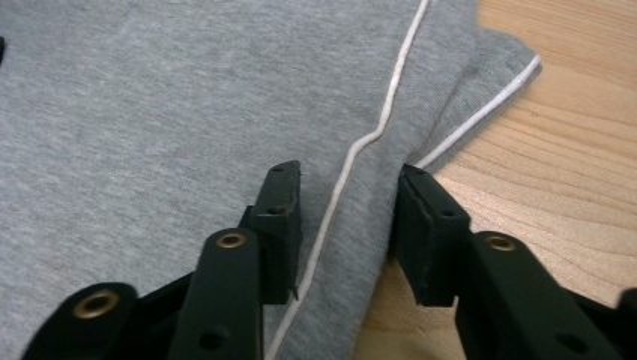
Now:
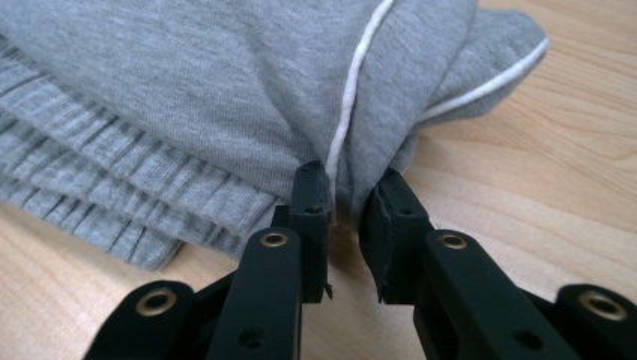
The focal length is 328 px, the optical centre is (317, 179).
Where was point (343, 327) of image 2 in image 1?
out of view
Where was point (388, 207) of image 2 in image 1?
on the gripper
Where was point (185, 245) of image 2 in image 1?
out of view
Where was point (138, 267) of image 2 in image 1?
out of view
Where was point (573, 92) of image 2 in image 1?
[620, 217]
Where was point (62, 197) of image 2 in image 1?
out of view
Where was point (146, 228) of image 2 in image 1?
out of view
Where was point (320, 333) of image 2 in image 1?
out of view
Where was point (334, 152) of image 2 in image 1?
moved
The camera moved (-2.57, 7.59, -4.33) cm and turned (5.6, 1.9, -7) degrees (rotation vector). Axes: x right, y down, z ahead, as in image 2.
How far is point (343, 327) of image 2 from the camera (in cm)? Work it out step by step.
In image 1: out of view, so can't triangulate
Depth by eye ≈ 10.5 cm
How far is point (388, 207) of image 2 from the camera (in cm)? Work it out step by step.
In image 1: it moves with the camera, so can't triangulate
Depth by eye ≈ 7.7 cm
